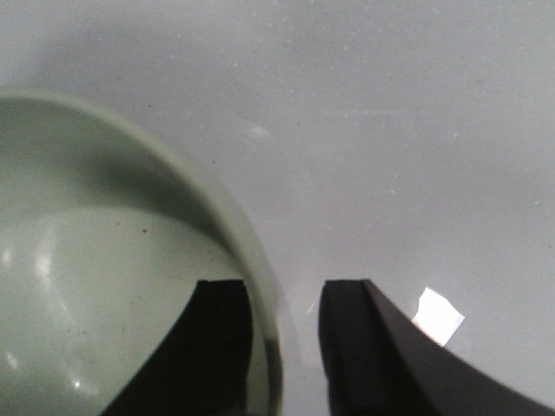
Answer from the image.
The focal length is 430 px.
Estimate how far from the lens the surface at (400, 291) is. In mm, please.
Roughly 154 mm from the viewpoint.

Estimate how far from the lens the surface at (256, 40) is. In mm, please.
Roughly 151 mm from the viewpoint.

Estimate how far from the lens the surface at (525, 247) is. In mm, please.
Roughly 143 mm from the viewpoint.

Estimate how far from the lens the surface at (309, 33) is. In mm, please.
Roughly 147 mm from the viewpoint.

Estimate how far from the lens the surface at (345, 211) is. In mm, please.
Roughly 153 mm from the viewpoint.

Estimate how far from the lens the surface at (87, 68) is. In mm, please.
Roughly 165 mm from the viewpoint.

